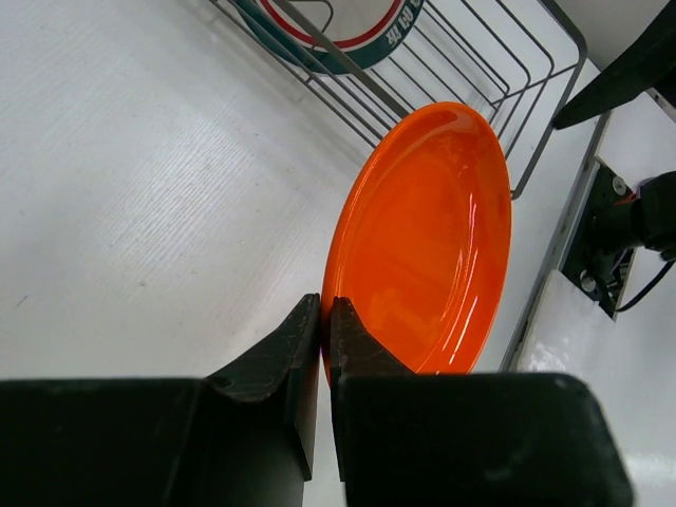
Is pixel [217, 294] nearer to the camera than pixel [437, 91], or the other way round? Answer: Pretty sure it's pixel [217, 294].
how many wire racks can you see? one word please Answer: one
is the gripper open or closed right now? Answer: it's closed, pinching the rim of something.
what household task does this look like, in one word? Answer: dishes
